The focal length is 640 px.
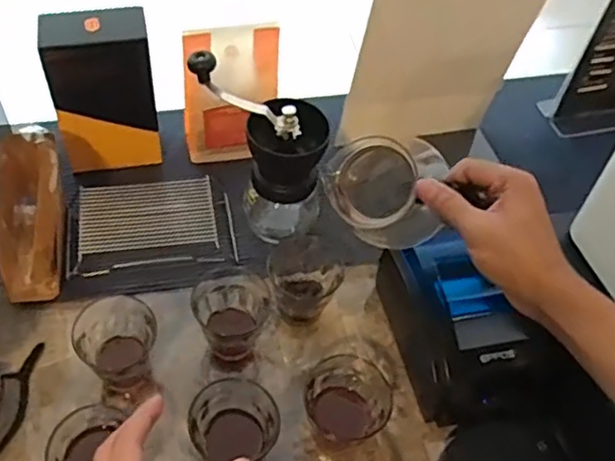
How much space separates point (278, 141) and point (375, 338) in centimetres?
24.1

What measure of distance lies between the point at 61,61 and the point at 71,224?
0.188 metres

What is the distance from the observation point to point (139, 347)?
25.37 inches

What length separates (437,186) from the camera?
1.688 ft

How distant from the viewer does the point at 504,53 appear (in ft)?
2.669

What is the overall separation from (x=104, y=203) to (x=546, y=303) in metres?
0.488

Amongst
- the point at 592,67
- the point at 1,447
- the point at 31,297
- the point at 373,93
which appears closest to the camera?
the point at 1,447

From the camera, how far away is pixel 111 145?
78.4 cm

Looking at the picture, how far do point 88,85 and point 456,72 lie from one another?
449mm

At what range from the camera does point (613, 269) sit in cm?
62.9

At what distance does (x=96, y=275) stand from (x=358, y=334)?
0.993 ft

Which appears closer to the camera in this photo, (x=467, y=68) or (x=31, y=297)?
(x=31, y=297)

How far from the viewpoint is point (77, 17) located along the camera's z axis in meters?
0.675

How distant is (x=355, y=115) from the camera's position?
78.2cm

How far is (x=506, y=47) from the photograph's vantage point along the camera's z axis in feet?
2.644

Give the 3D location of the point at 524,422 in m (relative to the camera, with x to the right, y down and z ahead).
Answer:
(0.209, 0.185, 0.635)

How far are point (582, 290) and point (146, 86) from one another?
1.666 ft

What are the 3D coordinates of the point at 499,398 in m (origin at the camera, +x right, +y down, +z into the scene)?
(0.187, 0.165, 0.643)

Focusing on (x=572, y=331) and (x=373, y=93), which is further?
(x=373, y=93)

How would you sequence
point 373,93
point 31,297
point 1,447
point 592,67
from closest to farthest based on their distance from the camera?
1. point 1,447
2. point 31,297
3. point 373,93
4. point 592,67

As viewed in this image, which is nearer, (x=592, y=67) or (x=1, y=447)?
(x=1, y=447)

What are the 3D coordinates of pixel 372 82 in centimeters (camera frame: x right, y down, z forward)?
(7.6, -17.3, 75.1)

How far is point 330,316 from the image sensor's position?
72.7 cm
